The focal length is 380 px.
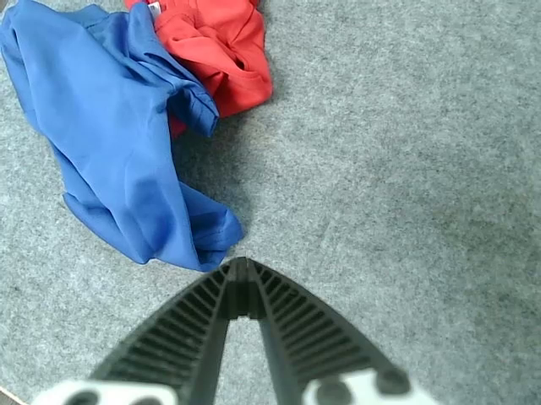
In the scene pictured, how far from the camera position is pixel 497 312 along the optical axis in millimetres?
273

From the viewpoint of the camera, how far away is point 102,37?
0.944 ft

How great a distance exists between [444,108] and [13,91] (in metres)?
0.376

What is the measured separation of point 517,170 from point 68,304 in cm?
36.9

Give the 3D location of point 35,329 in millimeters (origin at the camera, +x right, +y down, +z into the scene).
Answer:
(-197, 106, 322)

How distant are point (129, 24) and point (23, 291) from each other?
23.9cm

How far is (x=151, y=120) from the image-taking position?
23.3cm

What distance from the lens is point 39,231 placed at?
1.088 feet

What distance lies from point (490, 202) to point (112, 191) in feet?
0.885

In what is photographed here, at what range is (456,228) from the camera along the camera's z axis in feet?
0.926

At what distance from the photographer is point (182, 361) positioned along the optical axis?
0.085 metres

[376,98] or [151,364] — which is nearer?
[151,364]

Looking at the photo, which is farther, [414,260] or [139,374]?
[414,260]

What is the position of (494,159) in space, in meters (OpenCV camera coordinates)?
(0.167, -0.032, 0.284)

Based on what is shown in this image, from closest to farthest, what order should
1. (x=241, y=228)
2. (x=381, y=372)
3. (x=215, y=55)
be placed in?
(x=381, y=372), (x=215, y=55), (x=241, y=228)

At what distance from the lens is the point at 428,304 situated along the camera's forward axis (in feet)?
0.921

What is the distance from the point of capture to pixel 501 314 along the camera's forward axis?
10.73 inches
